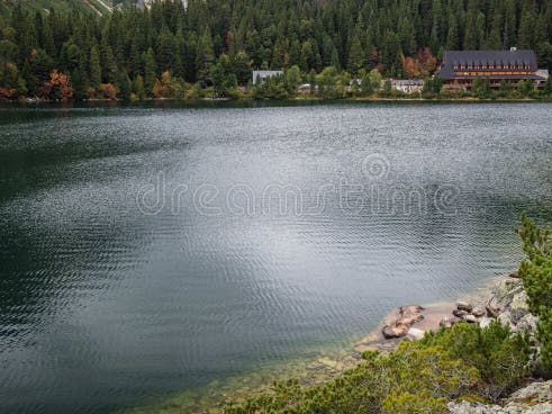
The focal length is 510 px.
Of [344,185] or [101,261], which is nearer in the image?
[101,261]

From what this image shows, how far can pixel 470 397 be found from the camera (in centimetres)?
1115

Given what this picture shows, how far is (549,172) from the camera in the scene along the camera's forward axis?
145 ft

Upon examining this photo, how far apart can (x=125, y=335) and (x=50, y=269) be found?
873cm

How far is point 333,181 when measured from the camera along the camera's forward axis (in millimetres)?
44098

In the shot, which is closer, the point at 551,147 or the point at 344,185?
the point at 344,185

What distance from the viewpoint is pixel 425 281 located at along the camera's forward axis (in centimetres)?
2370

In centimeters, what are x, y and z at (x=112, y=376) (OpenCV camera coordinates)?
(-536, 557, 1755)

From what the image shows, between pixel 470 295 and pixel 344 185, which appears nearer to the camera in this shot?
pixel 470 295

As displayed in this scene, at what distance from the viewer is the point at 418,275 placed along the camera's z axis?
80.4ft

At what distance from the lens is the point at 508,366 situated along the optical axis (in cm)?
1204

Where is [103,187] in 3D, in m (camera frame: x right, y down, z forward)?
(-14.19, -1.69, 43.30)

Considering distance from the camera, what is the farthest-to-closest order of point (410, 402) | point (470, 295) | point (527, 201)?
1. point (527, 201)
2. point (470, 295)
3. point (410, 402)

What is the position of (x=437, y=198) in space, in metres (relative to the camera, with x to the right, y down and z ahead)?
(12.14, -0.65, 37.57)

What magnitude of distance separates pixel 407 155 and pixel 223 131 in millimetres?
33957

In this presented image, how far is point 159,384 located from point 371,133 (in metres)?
62.7

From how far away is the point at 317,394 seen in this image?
11237mm

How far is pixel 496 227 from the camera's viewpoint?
30287 mm

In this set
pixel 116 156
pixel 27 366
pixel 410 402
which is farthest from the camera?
pixel 116 156

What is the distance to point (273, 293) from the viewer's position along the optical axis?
2346 cm

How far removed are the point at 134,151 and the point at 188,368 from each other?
154 feet

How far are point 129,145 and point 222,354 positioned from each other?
5126 centimetres

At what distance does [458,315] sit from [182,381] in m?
10.6
